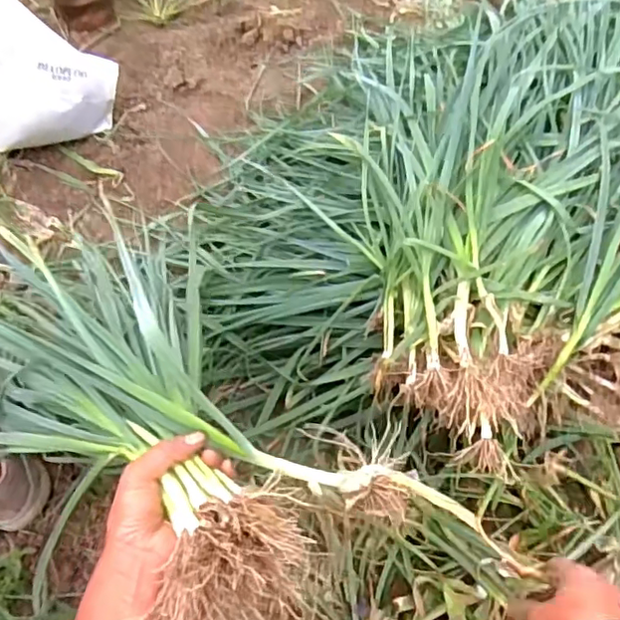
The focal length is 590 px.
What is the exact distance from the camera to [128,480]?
1.459ft

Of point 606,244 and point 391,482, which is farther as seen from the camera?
point 606,244

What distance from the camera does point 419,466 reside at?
705 millimetres

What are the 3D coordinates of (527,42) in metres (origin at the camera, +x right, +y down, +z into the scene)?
(0.272, -0.334, 0.763)

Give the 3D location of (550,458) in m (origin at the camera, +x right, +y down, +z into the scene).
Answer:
(0.297, 0.185, 0.734)

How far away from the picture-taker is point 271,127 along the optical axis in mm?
978

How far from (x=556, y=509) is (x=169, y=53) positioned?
0.99 meters

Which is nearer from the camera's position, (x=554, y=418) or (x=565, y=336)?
(x=565, y=336)

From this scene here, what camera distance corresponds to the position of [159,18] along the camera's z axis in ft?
3.76

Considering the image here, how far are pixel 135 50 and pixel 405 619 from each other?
3.429 feet

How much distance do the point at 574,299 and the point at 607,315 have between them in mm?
42

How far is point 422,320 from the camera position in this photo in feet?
2.05

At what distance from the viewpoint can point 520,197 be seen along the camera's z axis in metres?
0.64

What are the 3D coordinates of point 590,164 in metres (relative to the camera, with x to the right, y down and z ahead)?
(0.305, -0.157, 0.661)

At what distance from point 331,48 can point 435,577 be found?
0.89m

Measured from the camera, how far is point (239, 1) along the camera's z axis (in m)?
1.17

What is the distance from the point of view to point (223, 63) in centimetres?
111.4

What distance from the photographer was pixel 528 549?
689 mm

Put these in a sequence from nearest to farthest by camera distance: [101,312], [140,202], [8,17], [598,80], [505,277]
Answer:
[101,312] → [505,277] → [598,80] → [8,17] → [140,202]

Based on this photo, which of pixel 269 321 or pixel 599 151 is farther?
pixel 269 321

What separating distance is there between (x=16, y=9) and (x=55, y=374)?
1.894 feet

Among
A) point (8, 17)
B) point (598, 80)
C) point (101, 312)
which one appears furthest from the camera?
point (8, 17)

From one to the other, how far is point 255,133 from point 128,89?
272mm
